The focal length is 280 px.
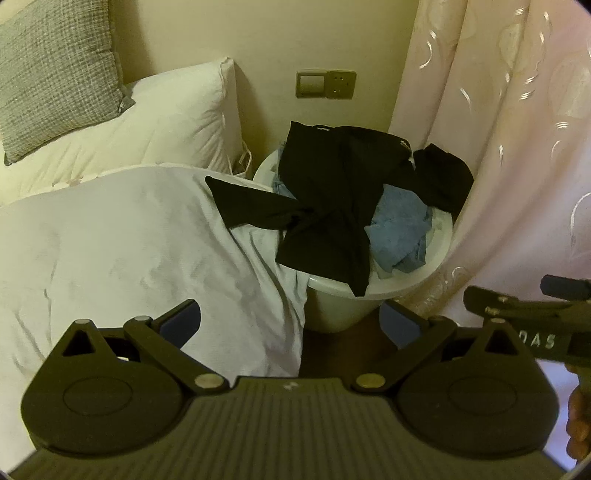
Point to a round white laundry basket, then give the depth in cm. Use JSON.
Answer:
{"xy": [388, 291], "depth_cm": 49.0}

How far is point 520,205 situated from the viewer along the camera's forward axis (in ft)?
1.318

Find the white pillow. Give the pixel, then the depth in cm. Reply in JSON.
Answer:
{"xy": [166, 122], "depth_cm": 47.5}

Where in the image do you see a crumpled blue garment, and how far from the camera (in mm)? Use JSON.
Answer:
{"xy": [400, 229], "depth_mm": 465}

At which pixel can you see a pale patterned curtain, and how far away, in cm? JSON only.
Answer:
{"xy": [517, 147], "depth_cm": 33.6}

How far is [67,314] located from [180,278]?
0.750 ft

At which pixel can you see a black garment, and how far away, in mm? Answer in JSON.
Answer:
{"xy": [332, 192], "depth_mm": 532}

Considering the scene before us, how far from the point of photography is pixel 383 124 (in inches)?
32.42

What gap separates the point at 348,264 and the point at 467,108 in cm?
46.1

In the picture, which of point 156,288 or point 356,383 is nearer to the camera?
point 356,383

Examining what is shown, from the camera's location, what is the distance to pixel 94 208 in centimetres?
42.1

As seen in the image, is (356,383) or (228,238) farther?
(228,238)

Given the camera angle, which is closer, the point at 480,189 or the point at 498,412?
the point at 498,412

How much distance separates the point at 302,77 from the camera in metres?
0.644

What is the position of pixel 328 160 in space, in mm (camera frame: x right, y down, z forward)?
(73, -179, 574)

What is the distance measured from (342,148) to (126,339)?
59.4 centimetres

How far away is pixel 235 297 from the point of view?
43.1 cm

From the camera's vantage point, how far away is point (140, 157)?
0.483m

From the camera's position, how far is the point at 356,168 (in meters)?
0.567

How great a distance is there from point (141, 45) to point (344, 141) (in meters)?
0.557

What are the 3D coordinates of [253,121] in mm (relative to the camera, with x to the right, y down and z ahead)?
(-116, -351, 734)

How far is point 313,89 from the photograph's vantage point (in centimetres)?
68.0
